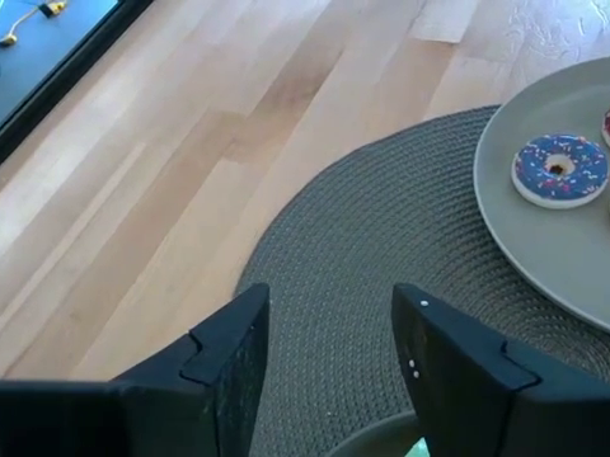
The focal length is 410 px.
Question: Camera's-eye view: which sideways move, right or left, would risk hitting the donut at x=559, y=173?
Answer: right

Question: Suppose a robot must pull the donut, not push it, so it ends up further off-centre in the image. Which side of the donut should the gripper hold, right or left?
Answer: right

